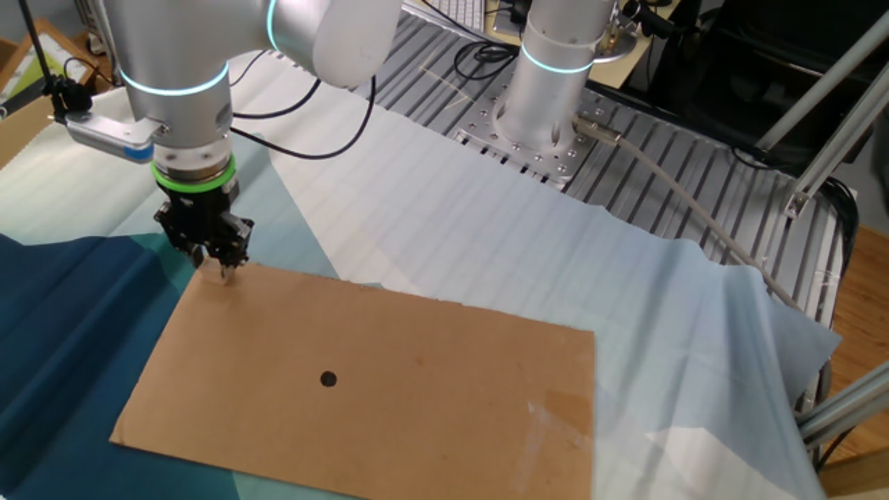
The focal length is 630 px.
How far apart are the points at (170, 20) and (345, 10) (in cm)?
15.0
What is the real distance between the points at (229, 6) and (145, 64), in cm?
9.5
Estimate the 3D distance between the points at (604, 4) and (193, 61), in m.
0.617
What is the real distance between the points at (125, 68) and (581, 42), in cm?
65.8
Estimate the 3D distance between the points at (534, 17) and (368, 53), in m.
0.476
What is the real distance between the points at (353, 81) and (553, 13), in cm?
46.4
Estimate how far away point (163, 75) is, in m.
0.583
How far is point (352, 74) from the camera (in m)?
0.602
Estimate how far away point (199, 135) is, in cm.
64.8
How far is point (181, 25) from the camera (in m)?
0.552
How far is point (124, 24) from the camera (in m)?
0.547
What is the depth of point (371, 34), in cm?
58.7
